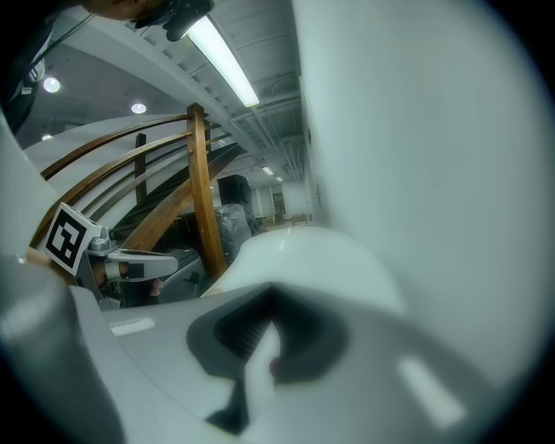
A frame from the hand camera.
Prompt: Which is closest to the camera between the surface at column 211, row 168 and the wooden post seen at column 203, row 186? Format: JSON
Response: {"estimate": "wooden post seen at column 203, row 186"}

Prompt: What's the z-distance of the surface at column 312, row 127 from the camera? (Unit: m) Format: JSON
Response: {"estimate_m": 1.13}

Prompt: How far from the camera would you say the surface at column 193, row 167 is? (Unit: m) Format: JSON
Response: {"estimate_m": 1.17}

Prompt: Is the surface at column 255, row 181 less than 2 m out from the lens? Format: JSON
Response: {"estimate": false}

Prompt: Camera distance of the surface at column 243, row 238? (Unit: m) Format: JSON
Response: {"estimate_m": 1.92}

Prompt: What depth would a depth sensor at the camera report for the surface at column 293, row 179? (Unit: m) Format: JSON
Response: {"estimate_m": 4.17}

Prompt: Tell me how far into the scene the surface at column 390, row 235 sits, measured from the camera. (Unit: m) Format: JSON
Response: {"estimate_m": 0.29}

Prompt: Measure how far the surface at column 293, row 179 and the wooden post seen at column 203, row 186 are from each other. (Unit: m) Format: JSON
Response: {"estimate_m": 3.36}

